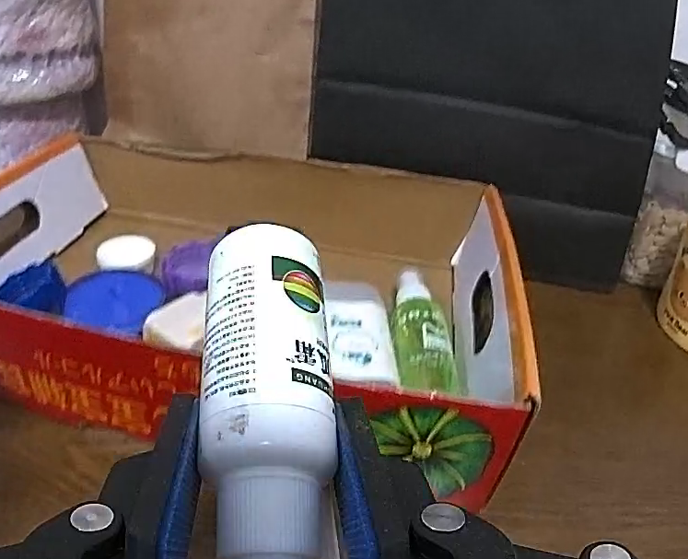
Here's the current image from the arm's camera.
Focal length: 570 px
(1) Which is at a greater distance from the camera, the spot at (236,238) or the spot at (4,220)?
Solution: The spot at (4,220).
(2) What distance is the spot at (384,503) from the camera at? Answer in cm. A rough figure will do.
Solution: Approximately 8 centimetres.
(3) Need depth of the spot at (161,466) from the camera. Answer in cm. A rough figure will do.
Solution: Approximately 9 centimetres.
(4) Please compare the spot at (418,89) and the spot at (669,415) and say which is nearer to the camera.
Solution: The spot at (669,415).
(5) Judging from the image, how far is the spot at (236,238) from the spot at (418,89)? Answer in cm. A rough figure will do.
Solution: Approximately 28 centimetres.
